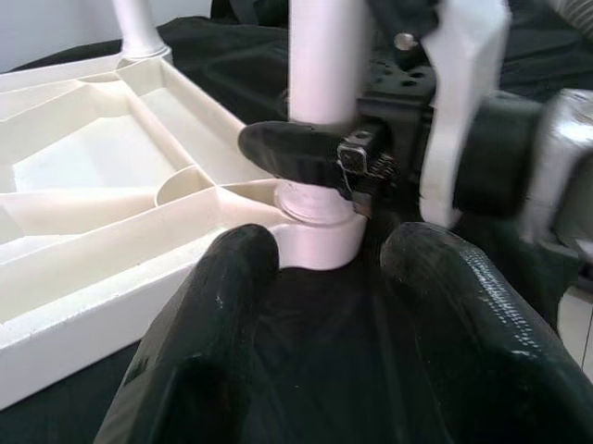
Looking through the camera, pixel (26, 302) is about 156 mm away.
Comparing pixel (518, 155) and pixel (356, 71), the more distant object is pixel (356, 71).
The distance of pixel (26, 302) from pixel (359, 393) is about 142 mm.
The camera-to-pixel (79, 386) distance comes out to 157 mm.
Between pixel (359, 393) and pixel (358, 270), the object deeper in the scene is pixel (358, 270).
